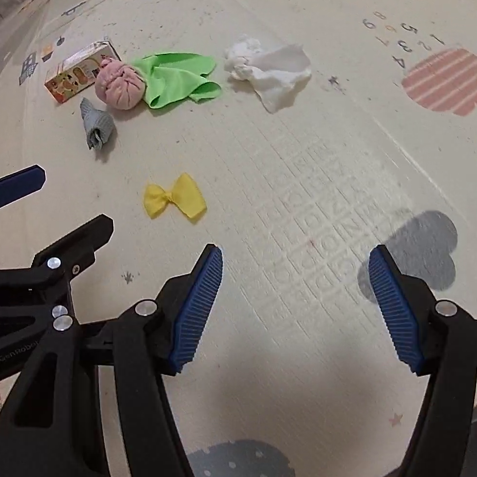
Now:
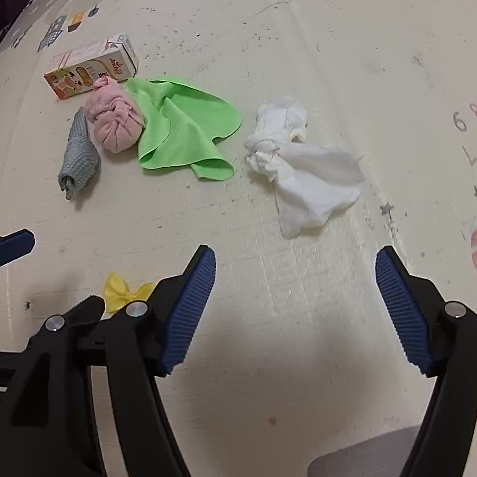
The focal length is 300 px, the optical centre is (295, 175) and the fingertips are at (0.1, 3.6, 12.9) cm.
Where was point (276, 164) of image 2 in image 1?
[250, 67]
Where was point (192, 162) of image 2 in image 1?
[190, 92]
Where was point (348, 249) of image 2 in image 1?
[316, 106]
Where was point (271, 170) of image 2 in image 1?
[248, 70]
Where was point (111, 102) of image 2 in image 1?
[119, 69]
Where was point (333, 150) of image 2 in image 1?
[284, 46]
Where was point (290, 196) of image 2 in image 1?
[265, 82]
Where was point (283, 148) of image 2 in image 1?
[251, 58]
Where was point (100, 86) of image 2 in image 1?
[106, 64]
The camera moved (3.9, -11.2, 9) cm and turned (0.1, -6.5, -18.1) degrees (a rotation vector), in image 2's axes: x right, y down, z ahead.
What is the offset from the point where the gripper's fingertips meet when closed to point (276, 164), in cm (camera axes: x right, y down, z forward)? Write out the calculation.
Match in image 1: (250, 67)
Lens distortion: too large to triangulate
Depth ≈ 22.3 cm
Right of the camera = (x − centre x) × depth ÷ focal length = (276 − 295) × 22.3 ÷ 300 = -1.4 cm
Down from the camera = (y − centre y) × depth ÷ focal length = (164 − 175) × 22.3 ÷ 300 = -0.8 cm
Offset = (right, down, depth) − fingertips = (-1.4, -0.8, 22.3) − (0.1, 3.6, 12.9) = (-1.5, -4.4, 9.4) cm
Would closing now pinch that exact spot? no
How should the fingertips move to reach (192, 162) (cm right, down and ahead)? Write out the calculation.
Match in image 1: (190, 92)
Lens distortion: too large to triangulate
Depth ≈ 24.7 cm
Right of the camera ≈ -8.8 cm
Down from the camera ≈ -1.1 cm
Offset = (right, down, depth) − fingertips = (-8.8, -1.1, 24.7) − (0.1, 3.6, 12.9) = (-8.9, -4.7, 11.8) cm
Would closing now pinch that exact spot? no
